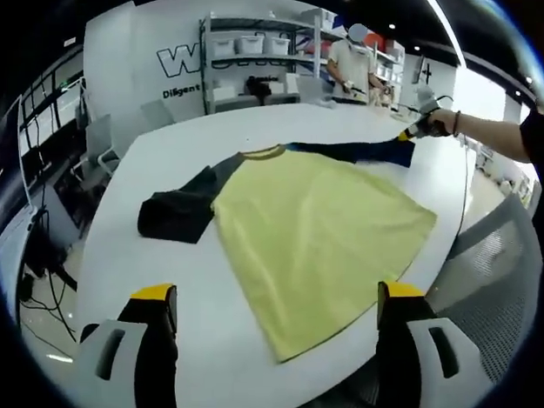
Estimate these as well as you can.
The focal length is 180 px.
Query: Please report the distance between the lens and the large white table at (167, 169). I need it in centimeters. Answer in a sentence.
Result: The camera sees the large white table at (167, 169) at a depth of 45.2 cm.
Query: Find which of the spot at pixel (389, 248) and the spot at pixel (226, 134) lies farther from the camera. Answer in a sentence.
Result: Out of the spot at pixel (389, 248) and the spot at pixel (226, 134), the one further from the camera is the spot at pixel (226, 134).
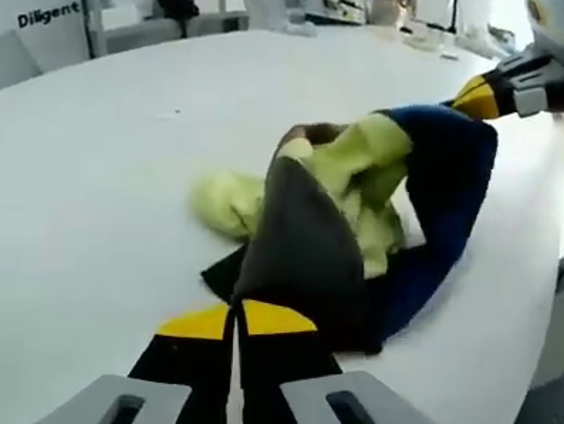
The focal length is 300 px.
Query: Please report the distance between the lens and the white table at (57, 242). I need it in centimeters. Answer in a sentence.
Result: The camera sees the white table at (57, 242) at a depth of 24.1 cm.
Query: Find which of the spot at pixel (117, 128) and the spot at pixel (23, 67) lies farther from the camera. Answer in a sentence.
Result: Out of the spot at pixel (117, 128) and the spot at pixel (23, 67), the one further from the camera is the spot at pixel (23, 67).
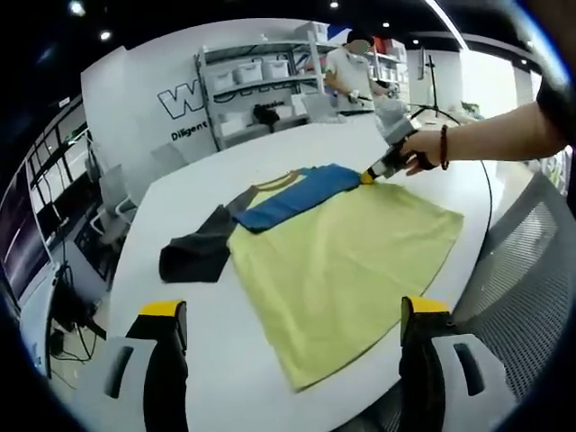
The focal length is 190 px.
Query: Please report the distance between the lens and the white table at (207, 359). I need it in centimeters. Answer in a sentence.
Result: The camera sees the white table at (207, 359) at a depth of 16.1 cm.
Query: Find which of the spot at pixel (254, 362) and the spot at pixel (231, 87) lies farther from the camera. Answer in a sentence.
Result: Out of the spot at pixel (254, 362) and the spot at pixel (231, 87), the one further from the camera is the spot at pixel (231, 87).
